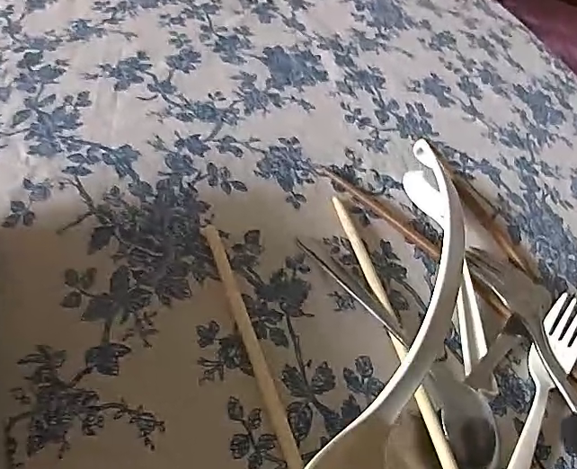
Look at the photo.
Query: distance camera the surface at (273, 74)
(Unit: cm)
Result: 38.3
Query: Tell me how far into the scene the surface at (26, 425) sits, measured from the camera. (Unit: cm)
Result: 17.8
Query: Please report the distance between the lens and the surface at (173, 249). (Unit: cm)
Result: 25.0
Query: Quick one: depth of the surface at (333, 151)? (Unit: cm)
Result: 32.8
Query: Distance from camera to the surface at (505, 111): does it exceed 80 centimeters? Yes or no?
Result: No.
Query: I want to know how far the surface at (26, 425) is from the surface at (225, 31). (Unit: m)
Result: 0.337
